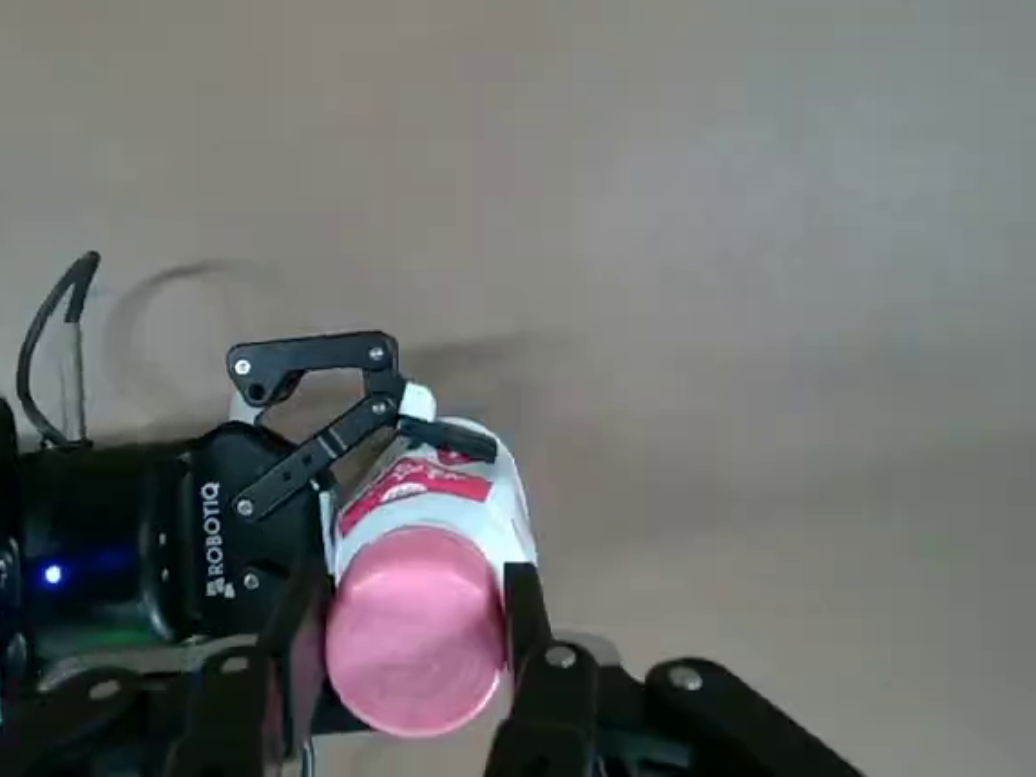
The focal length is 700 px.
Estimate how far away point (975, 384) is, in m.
0.342
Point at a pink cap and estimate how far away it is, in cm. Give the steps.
Pixel: (413, 623)
Edges: (415, 527), (415, 736)
Span in pixels = 736 − 527 = 209 px
Physical span ≈ 4.0 cm
Depth = focal length × physical span ÷ span in pixels = 700 × 4.0 ÷ 209 = 13.4 cm
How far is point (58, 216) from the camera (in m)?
0.360
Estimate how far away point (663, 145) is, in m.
0.350
